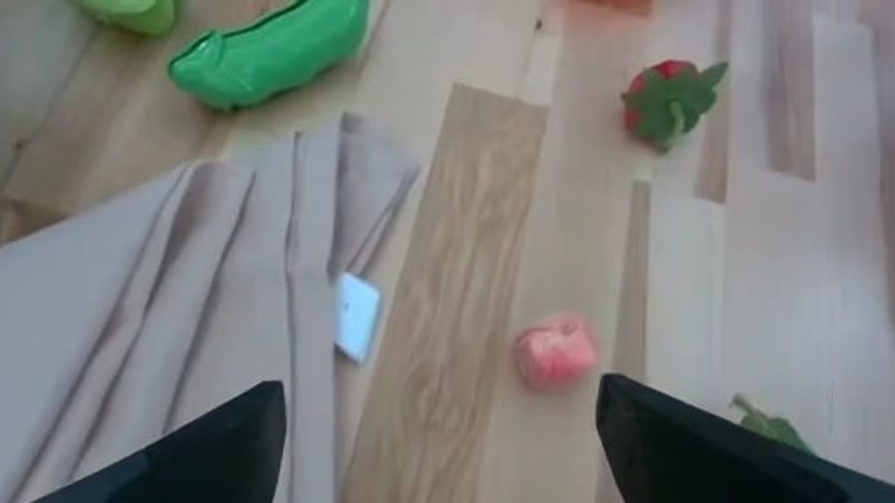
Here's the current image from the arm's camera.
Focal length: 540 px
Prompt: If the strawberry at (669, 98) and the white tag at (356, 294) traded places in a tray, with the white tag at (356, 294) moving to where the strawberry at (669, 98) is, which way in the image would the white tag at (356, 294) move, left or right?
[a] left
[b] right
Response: [b]

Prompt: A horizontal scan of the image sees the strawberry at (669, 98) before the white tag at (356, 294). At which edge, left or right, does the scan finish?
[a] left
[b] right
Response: [a]

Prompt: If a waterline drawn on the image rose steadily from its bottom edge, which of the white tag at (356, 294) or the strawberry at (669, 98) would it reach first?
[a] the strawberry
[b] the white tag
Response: [b]

